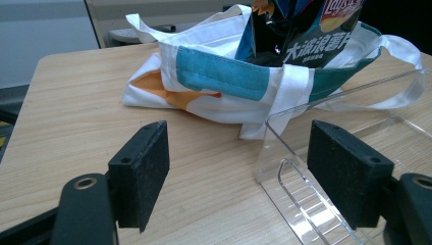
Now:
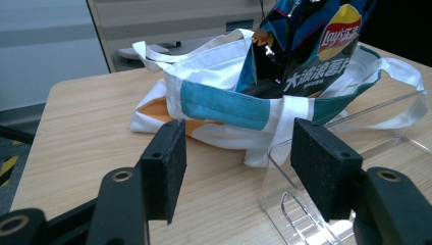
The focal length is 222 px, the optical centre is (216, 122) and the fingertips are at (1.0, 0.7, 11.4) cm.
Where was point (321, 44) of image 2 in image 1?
[324, 12]
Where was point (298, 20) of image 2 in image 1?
out of view
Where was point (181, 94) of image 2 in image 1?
[177, 61]
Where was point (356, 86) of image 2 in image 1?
[355, 62]
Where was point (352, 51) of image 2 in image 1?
[352, 28]
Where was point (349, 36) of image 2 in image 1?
[353, 6]
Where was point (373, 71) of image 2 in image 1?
[373, 48]
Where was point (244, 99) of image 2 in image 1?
[242, 66]
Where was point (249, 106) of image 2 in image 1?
[247, 74]
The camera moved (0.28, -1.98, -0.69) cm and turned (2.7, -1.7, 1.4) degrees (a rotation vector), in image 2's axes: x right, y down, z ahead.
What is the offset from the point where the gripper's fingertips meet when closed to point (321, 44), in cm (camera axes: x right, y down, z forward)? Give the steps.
In image 1: (324, 12)
Lens distortion: small
Corrected for the turn = (324, 12) rotated by (-2.7, 1.7, -1.4) degrees = (327, 21)
Disparity in y = 21 - 44 = -23 px
Pixels from centre = 21 - 122 = -101 px
Depth = (focal length * move down - pixels from centre * move ahead) / disparity = (222 * (-1.98) - (-101) * (-0.69)) / (-23) = (-439.56 - 69.69) / (-23) = -509.25 / (-23) = 22.1 cm
Right of the camera = (x - centre x) * depth / focal length = (321 - 216) * 22.1 / 222 = 10.5 cm
Down from the camera = (y - centre y) * depth / focal length = (44 - 122) * 22.1 / 222 = -7.8 cm
From the fingertips = (right, down, depth) - fingertips = (10.5, -7.8, 22.1) - (1.0, 0.7, 11.4) = (9.5, -8.5, 10.7) cm
Would closing now pinch that exact spot? no
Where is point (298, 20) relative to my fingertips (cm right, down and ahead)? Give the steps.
In image 1: out of view, so can't triangulate
Depth by eye ≈ 19.8 cm
Right of the camera = (x - centre x) * depth / focal length = (298 - 216) * 19.8 / 222 = 7.3 cm
Down from the camera = (y - centre y) * depth / focal length = (20 - 122) * 19.8 / 222 = -9.1 cm
From the fingertips = (right, down, depth) - fingertips = (7.3, -9.1, 19.8) - (1.0, 0.7, 11.4) = (6.3, -9.8, 8.4) cm
Would closing now pinch that exact spot? no
